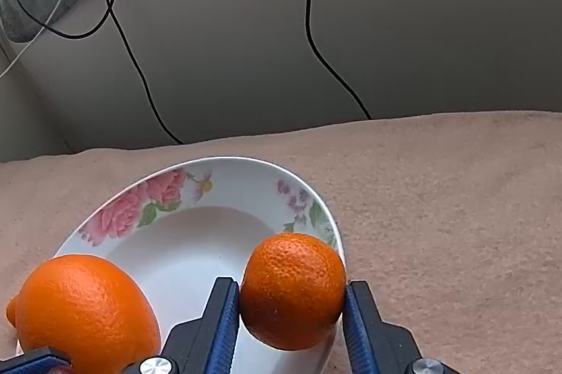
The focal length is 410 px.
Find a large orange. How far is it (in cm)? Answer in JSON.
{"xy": [293, 285], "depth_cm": 11.1}
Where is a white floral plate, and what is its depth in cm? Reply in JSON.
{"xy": [187, 226], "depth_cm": 22.5}
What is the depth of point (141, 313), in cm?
15.5
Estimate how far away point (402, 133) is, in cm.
24.1
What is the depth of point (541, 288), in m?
0.145
